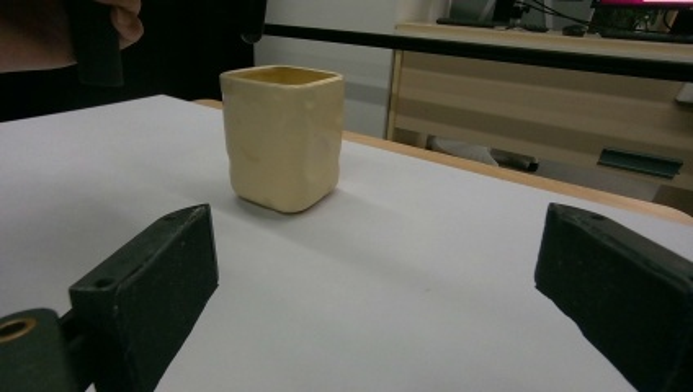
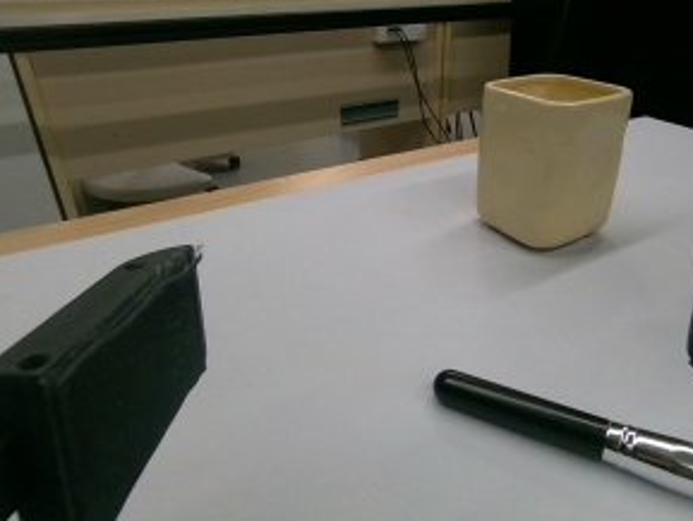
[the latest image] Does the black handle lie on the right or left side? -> right
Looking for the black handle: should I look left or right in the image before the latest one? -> left
